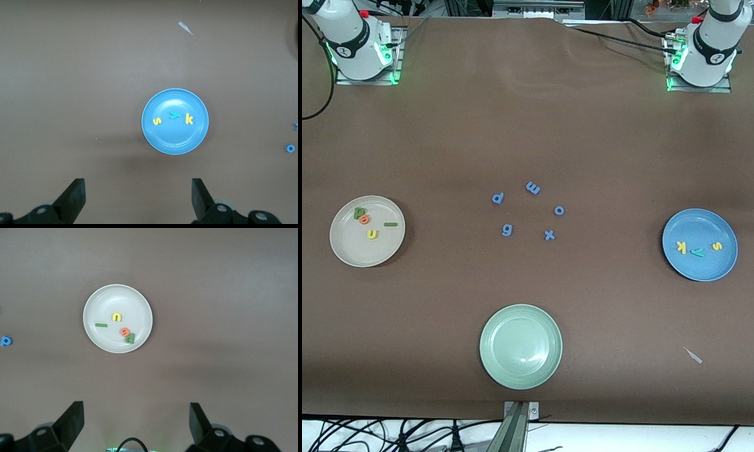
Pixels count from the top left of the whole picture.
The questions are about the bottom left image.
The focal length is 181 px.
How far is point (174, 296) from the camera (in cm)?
52.9
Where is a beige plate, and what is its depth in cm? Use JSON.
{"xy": [116, 298], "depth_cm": 51.9}
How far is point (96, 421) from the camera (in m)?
0.627
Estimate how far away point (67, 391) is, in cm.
59.6
